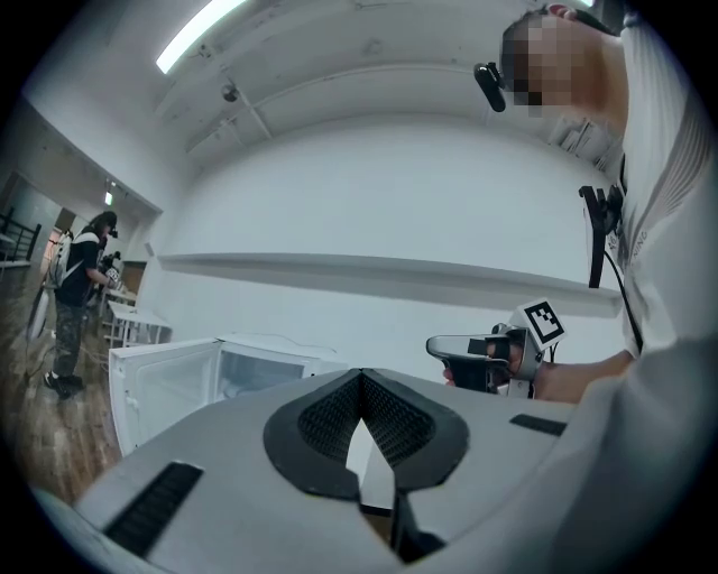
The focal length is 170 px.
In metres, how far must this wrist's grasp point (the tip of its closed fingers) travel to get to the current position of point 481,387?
0.197

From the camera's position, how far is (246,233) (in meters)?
1.044

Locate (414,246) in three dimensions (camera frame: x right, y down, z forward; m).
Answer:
(0.256, -0.194, 0.765)

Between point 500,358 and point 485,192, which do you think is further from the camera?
point 485,192

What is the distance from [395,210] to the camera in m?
0.847

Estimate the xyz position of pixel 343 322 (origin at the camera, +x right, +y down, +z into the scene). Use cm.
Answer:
(-8.7, 19.0, 89.4)

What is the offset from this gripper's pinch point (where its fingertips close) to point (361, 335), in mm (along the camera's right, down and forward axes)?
(1, 199, 746)

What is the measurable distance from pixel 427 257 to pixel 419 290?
0.198 metres

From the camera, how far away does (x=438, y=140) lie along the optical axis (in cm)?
97.9

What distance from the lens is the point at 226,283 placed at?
117.6 cm

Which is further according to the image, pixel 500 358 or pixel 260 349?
pixel 260 349

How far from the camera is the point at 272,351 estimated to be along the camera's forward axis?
0.495 m

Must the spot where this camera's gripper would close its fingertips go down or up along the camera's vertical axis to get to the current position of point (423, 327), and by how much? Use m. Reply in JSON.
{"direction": "down", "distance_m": 0.151}

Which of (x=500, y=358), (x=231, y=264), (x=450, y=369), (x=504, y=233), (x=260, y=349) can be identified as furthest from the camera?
(x=231, y=264)

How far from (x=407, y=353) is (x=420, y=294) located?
0.309 meters

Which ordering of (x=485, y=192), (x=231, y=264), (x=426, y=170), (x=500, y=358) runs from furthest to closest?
(x=231, y=264), (x=426, y=170), (x=485, y=192), (x=500, y=358)

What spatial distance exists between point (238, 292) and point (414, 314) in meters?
1.230

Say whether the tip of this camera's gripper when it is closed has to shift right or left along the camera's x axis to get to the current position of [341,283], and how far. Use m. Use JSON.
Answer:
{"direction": "left", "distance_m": 0.114}

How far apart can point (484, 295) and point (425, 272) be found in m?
0.339

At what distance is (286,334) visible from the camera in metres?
0.943

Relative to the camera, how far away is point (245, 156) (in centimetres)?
154.1

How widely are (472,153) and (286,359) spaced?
5.395 ft

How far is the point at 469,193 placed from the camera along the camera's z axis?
80.3 cm

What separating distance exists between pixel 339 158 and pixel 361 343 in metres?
1.288

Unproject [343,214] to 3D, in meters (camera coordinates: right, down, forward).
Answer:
(-0.091, -0.405, 0.899)

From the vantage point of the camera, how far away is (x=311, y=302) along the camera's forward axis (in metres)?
0.966

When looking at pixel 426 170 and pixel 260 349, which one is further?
pixel 426 170
